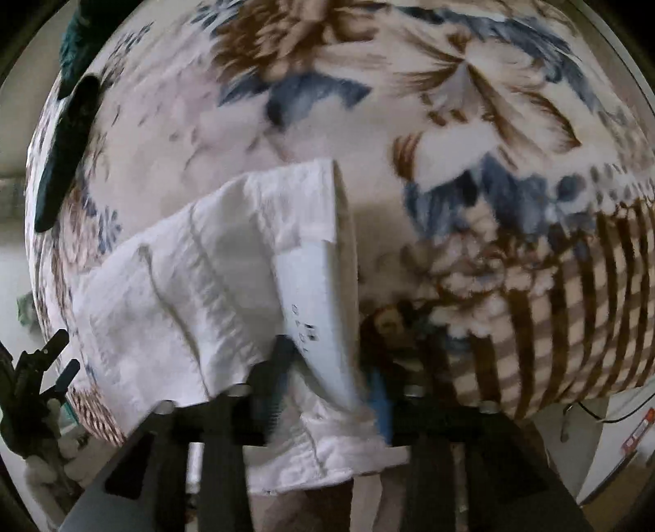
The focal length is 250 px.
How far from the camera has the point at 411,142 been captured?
108 millimetres

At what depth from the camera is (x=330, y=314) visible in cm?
7.9

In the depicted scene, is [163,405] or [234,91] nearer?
[163,405]

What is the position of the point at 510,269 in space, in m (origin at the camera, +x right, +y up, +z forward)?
(0.094, 0.003, 0.103)

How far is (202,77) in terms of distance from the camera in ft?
0.425

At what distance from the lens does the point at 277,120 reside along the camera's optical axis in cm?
12.1

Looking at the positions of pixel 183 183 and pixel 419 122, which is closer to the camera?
pixel 419 122

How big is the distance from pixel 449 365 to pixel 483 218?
8.0 centimetres

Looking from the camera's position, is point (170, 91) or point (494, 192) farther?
point (170, 91)

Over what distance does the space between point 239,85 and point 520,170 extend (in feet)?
0.582

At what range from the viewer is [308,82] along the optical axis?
0.114 meters

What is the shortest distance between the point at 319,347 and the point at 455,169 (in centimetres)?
10.4

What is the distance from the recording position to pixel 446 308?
116 millimetres

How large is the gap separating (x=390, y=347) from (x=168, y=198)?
17.8 centimetres

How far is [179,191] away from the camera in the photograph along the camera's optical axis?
147mm

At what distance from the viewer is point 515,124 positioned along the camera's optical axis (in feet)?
0.305

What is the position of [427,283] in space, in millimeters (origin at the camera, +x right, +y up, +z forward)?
(50, -4, 118)
